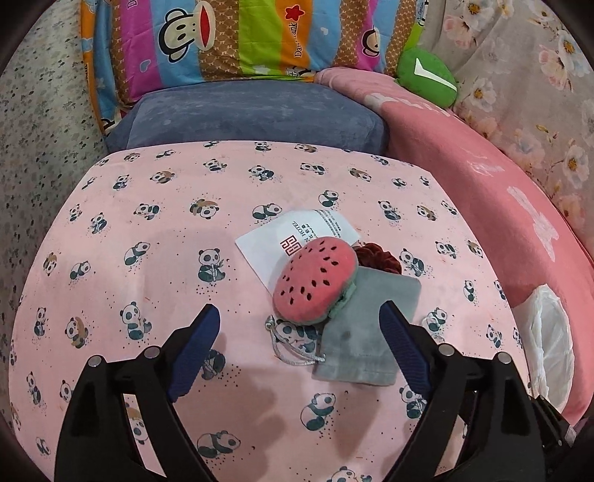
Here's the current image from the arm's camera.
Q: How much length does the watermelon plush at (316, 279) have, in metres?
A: close to 0.07 metres
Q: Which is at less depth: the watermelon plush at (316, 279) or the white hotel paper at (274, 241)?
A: The watermelon plush is the nearer one.
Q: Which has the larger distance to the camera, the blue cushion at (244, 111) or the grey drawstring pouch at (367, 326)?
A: The blue cushion.
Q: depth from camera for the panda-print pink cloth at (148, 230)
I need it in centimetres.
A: I'd say 21 centimetres.
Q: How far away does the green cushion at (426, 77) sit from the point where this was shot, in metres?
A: Looks like 0.77 metres.
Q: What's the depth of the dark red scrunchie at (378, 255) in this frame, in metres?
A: About 0.20 metres.
